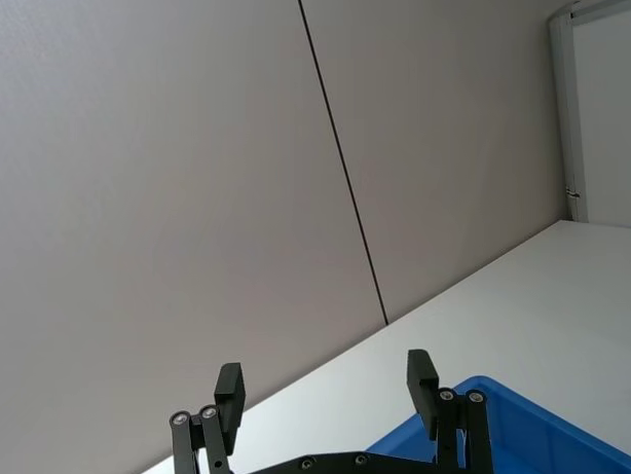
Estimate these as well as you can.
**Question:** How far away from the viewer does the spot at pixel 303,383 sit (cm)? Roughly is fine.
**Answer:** 52 cm from the camera.

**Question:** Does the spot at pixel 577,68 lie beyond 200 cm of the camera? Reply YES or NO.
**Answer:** NO

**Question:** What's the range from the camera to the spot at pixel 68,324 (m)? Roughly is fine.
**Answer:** Roughly 0.40 m from the viewpoint.

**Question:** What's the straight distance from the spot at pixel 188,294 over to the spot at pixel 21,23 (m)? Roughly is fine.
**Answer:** Approximately 0.30 m.

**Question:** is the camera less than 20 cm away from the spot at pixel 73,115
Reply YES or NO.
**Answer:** NO

